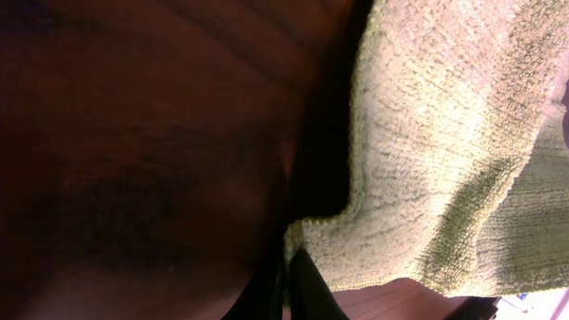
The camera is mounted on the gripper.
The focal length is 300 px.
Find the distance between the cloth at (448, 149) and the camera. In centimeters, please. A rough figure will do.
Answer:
Roughly 14 centimeters.
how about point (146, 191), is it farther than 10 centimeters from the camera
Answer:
nope
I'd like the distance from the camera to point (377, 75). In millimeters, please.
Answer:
90 millimeters, roughly.
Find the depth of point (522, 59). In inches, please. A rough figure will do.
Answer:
5 inches, roughly.
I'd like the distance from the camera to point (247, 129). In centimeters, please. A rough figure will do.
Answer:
It's 7 centimeters away.
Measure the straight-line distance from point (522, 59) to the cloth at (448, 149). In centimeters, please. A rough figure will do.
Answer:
Straight line: 5 centimeters.
